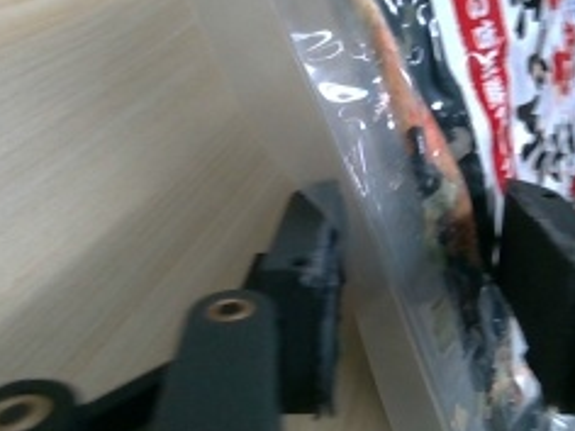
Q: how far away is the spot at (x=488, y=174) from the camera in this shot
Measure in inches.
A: 4.2 in
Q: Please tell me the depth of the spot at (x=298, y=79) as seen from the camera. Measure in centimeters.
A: 8.8 cm
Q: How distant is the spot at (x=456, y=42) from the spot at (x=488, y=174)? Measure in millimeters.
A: 28 mm
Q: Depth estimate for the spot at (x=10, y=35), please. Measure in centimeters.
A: 15.8 cm
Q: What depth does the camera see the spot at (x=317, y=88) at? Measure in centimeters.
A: 8.7 cm
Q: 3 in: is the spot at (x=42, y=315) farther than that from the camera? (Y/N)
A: Y
